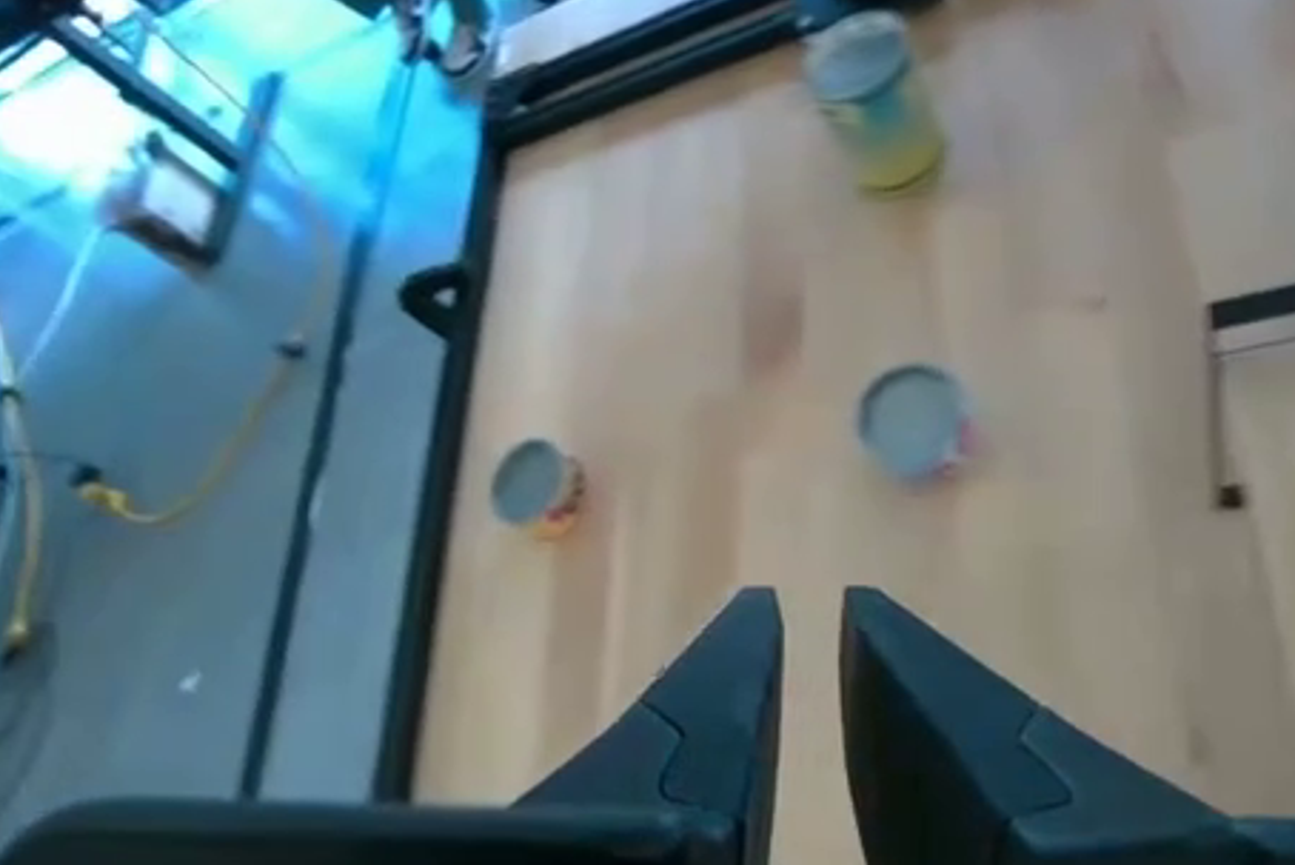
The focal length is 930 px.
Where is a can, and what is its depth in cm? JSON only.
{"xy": [865, 84], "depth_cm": 55.7}
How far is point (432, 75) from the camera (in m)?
2.725
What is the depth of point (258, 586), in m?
2.163
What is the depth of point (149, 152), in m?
2.600
